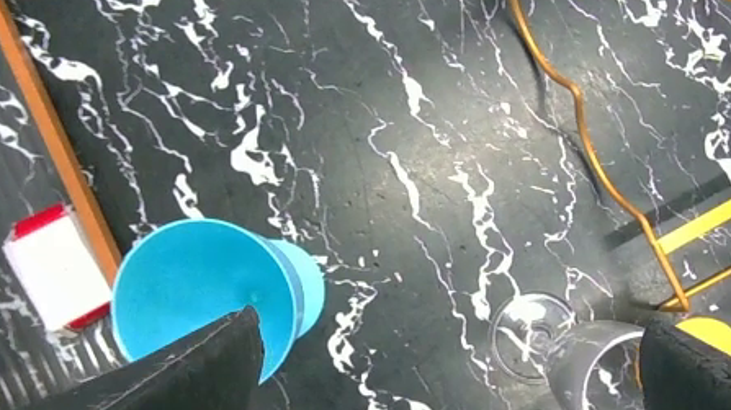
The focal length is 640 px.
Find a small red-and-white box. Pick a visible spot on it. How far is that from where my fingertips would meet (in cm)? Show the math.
Where the fingertips would meet: pixel (446, 332), depth ≈ 14.9 cm
Small red-and-white box: pixel (58, 267), depth ≈ 42.3 cm
Forward = object depth - fingertip depth = 42.3 - 14.9 = 27.4 cm
Right of the fingertips ≈ -26.2 cm
Down from the fingertips ≈ -0.8 cm
Straight-line distance = √(forward² + right² + down²) = √(27.4² + (-26.2)² + (-0.8)²) = 37.9 cm
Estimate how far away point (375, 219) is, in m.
0.463
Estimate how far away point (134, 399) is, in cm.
9.3
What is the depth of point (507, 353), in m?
0.470
